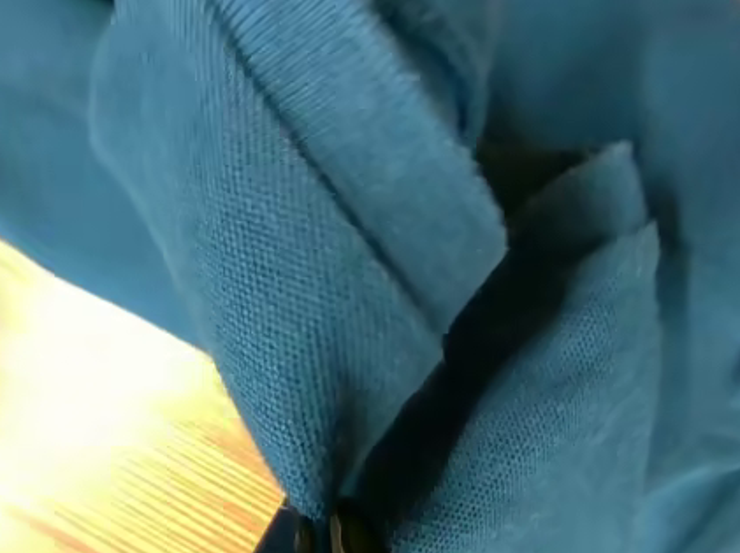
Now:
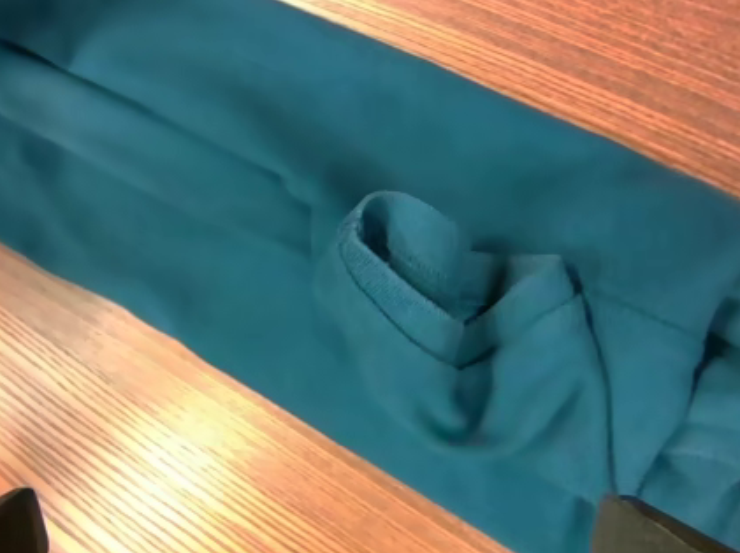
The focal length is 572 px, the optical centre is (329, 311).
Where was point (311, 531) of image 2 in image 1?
[235, 465]
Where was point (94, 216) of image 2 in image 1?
out of view
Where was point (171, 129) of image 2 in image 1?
out of view
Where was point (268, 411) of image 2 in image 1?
[163, 335]
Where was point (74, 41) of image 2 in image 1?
out of view
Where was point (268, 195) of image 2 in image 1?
[101, 35]
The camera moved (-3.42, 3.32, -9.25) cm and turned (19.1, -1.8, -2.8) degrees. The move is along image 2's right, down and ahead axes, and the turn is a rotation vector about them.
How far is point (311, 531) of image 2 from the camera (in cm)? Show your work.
Same point in image 1: (235, 465)
Lens distortion: small
With the camera's turn undone = (235, 465) rotated by (-19.1, 1.8, 2.8) degrees = (226, 692)
Disparity in y = 692 - 531 = 161 px
Pixels from centre = 692 - 311 = 381 px
Depth = (focal length * move down - pixels from centre * move ahead) / disparity = (572 * 3.32 - 381 * (-9.25)) / 161 = (1899.04 - (-3524.25)) / 161 = 5423.29 / 161 = 33.7 cm
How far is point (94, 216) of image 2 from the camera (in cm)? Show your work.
Same point in image 1: out of view, so can't triangulate
Estimated depth ≈ 34.5 cm
